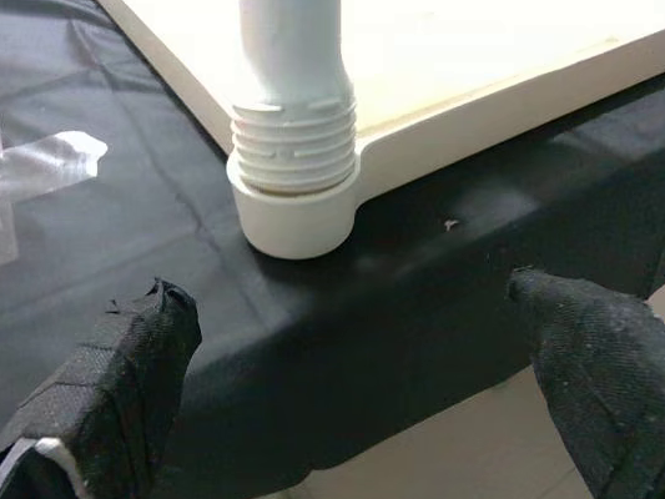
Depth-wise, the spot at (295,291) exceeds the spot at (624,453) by 14.1 centimeters.
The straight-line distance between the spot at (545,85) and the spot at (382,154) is 9.8 centimeters.
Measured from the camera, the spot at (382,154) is 22.7 centimeters away.
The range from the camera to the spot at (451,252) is 22.7 centimeters.
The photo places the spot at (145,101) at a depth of 30.2 centimeters.
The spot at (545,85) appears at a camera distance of 25.6 centimeters.
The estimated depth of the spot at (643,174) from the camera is 26.2 centimeters.
